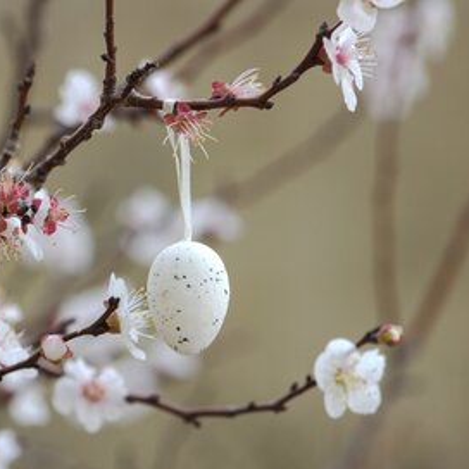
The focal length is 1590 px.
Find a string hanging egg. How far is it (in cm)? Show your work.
Location: (187, 259)
Edges: (180, 104), (190, 352)
Apparent size = sqrt((190 - 180)**2 + (352 - 104)**2) = 248 px
True size ~ 7.4 cm
Distance from the camera = focal length * true size / apparent size = 1590 * 7.4 / 248 = 47.4 cm
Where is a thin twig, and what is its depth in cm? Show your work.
Location: (245, 407)
Edges: (128, 402), (378, 342)
Apparent size = sqrt((378 - 128)**2 + (402 - 342)**2) = 257 px
True size ~ 9.1 cm
Distance from the camera = focal length * true size / apparent size = 1590 * 9.1 / 257 = 56.3 cm
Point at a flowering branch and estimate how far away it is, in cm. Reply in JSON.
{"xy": [7, 369], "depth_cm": 50.1}
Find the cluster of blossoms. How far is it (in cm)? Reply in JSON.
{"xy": [2, 221], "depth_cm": 48.1}
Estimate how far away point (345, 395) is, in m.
0.548
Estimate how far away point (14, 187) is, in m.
0.483
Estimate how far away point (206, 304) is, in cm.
47.2
